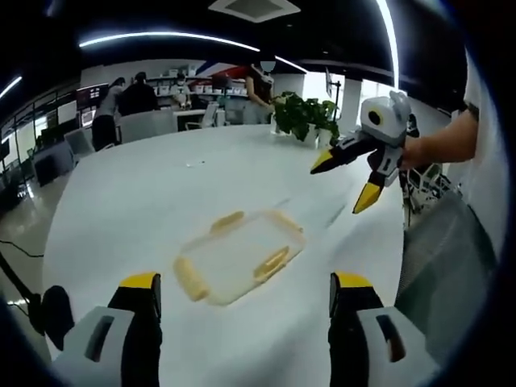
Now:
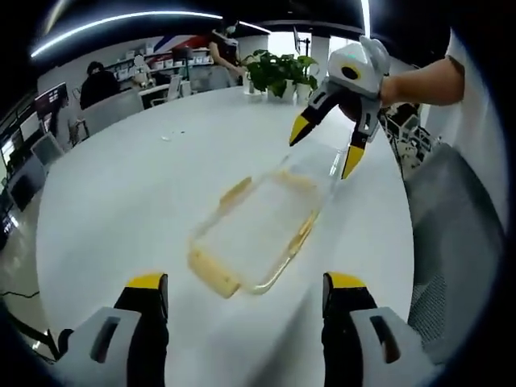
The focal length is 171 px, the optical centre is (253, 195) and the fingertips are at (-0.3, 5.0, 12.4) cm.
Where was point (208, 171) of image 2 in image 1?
[213, 200]
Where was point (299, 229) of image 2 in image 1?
[267, 260]
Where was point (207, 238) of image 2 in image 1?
[193, 255]
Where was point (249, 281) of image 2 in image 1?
[216, 294]
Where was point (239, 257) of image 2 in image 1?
[215, 274]
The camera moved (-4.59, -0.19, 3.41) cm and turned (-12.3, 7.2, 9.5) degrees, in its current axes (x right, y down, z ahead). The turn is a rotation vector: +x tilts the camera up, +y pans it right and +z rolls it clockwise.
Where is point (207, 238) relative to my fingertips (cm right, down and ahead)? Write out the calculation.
Match in image 1: (193, 255)
Lens distortion: small
Corrected for the turn = (193, 255) rotated by (12.3, -7.2, -9.5) degrees = (180, 229)
Disparity in x = 180 − 207 = -27 px
Pixels from centre = 180 − 253 = -73 px
Depth = (focal length × move right − pixels from centre × move ahead) / disparity = (171 × (-4.59) − (-73) × 3.41) / (-27) = (-784.89 − (-248.93)) / (-27) = -535.96 / (-27) = 19.9 cm
Right of the camera ≈ -5.6 cm
Down from the camera ≈ 5.2 cm
Offset = (right, down, depth) − fingertips = (-5.6, 5.2, 19.9) − (-0.3, 5.0, 12.4) = (-5.3, 0.2, 7.5) cm
Between the fingers? no
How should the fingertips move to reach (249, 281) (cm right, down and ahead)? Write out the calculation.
Match in image 1: (216, 294)
Lens distortion: too large to triangulate
Depth by eye ≈ 15.6 cm
Right of the camera ≈ -0.4 cm
Down from the camera ≈ 8.6 cm
Offset = (right, down, depth) − fingertips = (-0.4, 8.6, 15.6) − (-0.3, 5.0, 12.4) = (-0.1, 3.6, 3.2) cm
Between the fingers? no
